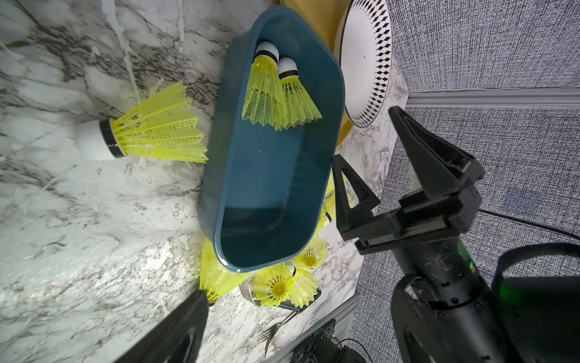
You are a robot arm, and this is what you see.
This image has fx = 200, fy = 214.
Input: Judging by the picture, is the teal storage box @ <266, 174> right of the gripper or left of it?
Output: left
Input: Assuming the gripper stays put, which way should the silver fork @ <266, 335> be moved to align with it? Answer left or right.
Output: right
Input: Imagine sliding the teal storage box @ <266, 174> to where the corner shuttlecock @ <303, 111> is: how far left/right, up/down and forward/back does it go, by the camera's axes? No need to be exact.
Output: 0.05 m right, 0.07 m up and 0.04 m back
